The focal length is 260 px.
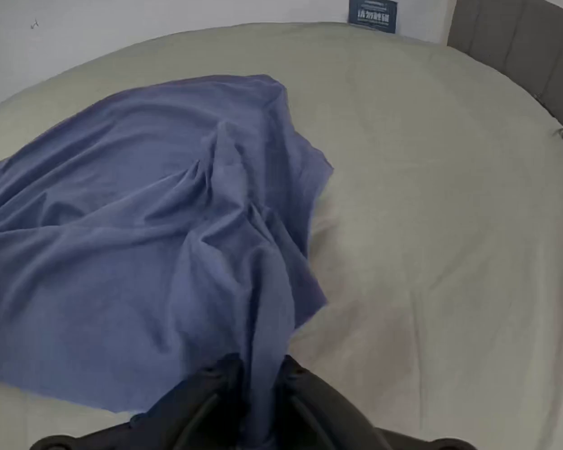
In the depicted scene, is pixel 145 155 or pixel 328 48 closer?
pixel 145 155

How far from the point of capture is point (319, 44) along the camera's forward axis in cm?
43.2

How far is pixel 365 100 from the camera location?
26.9cm

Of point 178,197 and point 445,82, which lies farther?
point 445,82

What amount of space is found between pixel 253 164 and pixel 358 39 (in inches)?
20.91

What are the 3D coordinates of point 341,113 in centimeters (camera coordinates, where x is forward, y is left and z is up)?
(24.9, -6.3, 11.7)

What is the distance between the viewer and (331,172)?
0.190m

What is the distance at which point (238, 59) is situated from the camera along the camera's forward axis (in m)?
0.366

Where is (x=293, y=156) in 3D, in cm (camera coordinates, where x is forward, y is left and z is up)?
(18.9, -1.0, 5.2)

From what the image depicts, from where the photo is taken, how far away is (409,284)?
144 millimetres

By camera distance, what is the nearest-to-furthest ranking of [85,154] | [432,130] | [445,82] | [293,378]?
[293,378] < [85,154] < [432,130] < [445,82]

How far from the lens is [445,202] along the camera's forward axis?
0.181 metres

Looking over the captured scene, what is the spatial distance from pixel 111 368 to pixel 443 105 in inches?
17.11

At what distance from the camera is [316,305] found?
13.7 centimetres

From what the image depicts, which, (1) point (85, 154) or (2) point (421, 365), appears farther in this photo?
(1) point (85, 154)

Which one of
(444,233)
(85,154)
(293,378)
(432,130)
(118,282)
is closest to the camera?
(293,378)

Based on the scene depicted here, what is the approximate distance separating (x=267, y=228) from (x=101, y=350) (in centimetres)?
12.9

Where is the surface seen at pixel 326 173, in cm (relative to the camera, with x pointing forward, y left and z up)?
(18.5, -3.3, 3.8)

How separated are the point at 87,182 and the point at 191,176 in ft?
0.362

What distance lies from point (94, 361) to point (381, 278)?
0.599ft

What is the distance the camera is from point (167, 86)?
253 mm

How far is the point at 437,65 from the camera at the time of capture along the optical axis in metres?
0.399

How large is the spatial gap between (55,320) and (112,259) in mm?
62
